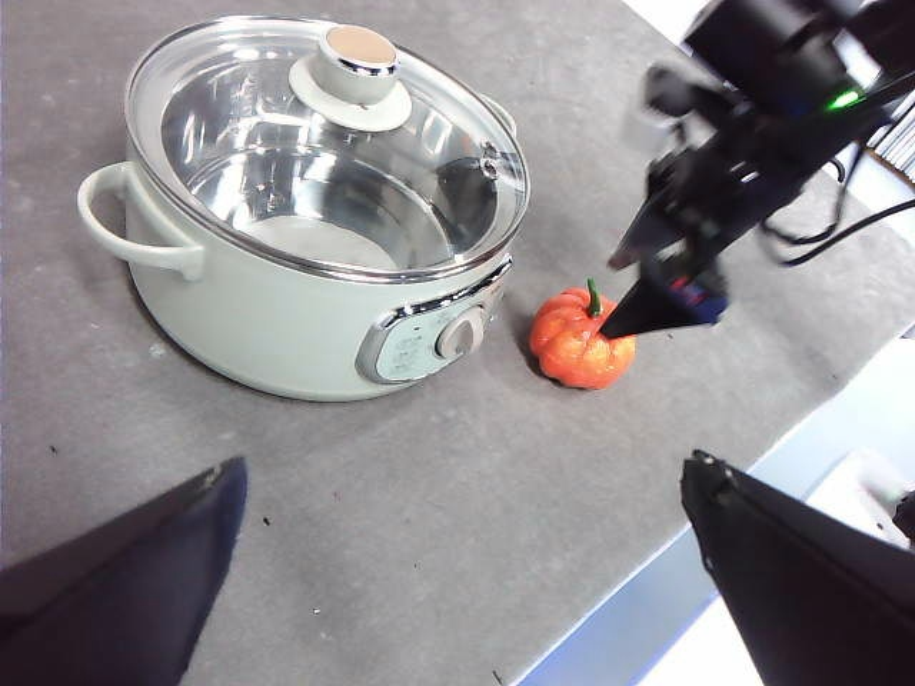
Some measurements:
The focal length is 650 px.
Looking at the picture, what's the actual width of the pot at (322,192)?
22.7 centimeters.

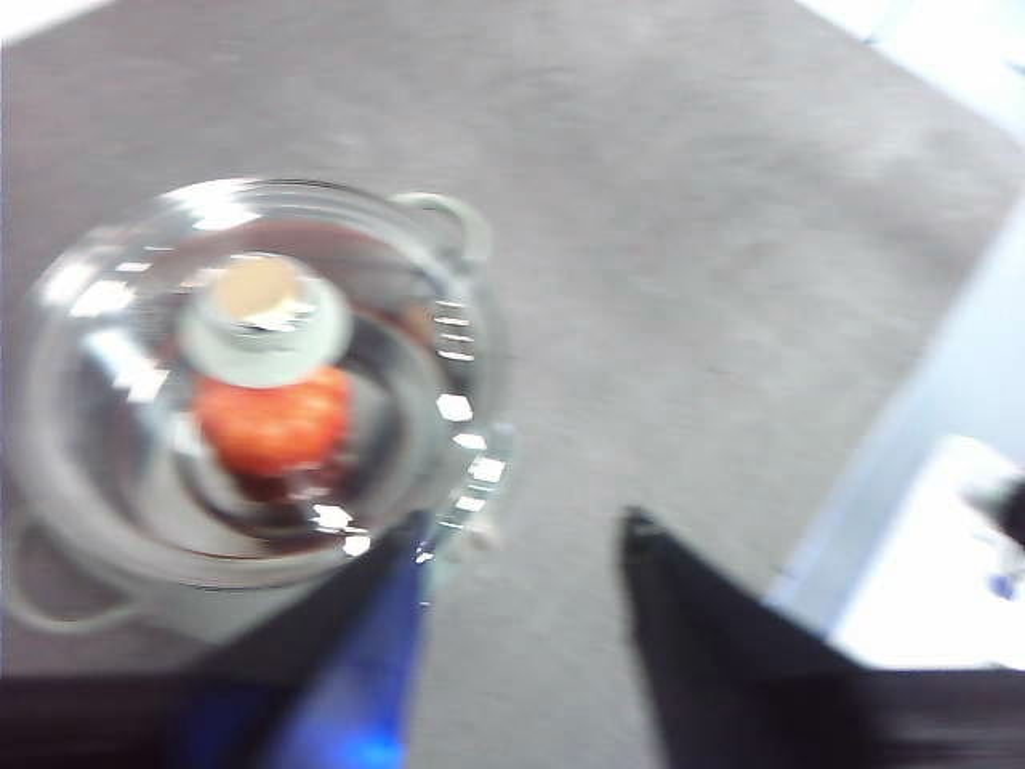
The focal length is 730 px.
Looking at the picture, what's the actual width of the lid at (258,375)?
23.4 centimeters.

